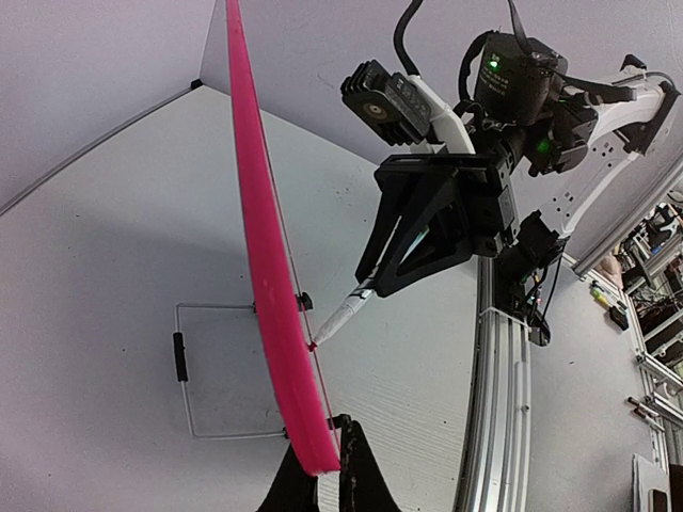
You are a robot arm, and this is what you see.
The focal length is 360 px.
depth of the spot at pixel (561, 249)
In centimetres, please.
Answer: Maybe 54.1 cm.
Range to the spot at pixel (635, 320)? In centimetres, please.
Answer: About 76.8 cm from the camera.
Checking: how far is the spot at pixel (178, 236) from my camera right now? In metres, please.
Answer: About 0.467 m from the camera.
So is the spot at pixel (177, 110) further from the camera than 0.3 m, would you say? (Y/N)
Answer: Y
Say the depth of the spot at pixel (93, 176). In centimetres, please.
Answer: It's roughly 47.6 cm from the lens.
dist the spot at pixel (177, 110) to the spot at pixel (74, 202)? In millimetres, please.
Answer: About 316 mm.
